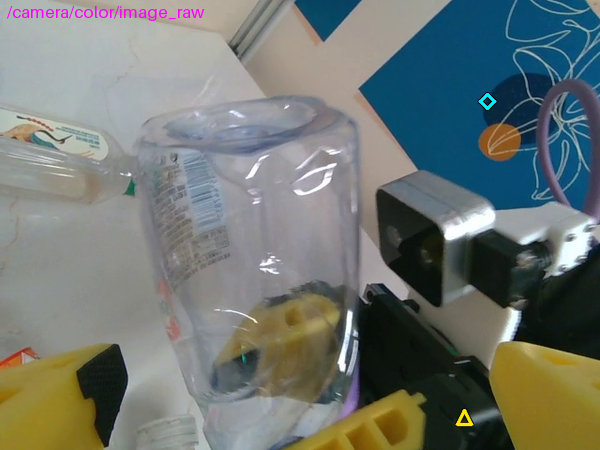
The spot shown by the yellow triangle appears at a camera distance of 0.119 m.
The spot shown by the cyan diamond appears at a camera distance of 0.592 m.
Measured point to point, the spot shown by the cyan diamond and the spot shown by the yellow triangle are 0.596 m apart.
